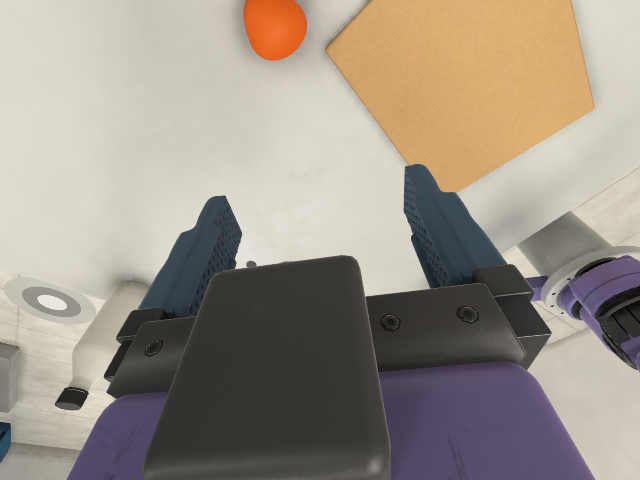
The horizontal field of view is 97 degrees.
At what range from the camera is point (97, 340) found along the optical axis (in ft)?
1.532

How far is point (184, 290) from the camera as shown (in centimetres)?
10.3

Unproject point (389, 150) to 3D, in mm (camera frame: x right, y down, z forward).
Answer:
(98, -127, 400)

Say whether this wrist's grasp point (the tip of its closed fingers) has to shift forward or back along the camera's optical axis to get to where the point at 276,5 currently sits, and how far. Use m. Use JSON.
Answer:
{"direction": "forward", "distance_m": 0.100}

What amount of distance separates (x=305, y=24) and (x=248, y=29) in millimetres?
56

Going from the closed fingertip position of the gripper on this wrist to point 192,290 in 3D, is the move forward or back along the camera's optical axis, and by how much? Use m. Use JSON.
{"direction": "back", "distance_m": 0.053}

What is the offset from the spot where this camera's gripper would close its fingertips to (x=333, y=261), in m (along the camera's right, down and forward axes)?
(0.004, 0.025, -0.101)

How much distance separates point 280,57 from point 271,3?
44 millimetres

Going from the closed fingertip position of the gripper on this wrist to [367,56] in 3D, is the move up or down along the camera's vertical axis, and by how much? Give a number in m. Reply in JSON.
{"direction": "up", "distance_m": 0.186}

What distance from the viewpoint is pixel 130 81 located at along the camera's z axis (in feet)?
1.107

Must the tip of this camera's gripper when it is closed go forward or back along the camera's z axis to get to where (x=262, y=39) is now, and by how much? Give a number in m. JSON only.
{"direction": "forward", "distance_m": 0.113}

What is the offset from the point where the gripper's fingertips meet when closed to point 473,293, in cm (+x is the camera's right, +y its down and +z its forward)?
(4.0, 3.4, -8.7)

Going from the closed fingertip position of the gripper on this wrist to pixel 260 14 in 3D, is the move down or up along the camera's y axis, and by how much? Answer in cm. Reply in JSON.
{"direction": "up", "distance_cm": 18.5}

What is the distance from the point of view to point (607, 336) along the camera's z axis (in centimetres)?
33.0

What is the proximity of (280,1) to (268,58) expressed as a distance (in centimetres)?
4.9

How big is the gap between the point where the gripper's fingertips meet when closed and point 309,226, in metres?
0.330

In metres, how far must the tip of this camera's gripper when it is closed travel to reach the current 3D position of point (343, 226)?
0.334

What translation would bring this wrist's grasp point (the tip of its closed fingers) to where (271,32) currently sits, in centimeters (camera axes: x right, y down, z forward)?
(-4.3, -17.2, 10.6)

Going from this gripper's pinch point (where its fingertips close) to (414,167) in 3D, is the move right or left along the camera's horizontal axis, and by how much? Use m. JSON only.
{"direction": "right", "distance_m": 0.048}

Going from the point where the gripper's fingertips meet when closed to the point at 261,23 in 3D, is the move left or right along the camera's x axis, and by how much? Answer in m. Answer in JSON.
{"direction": "left", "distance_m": 0.052}
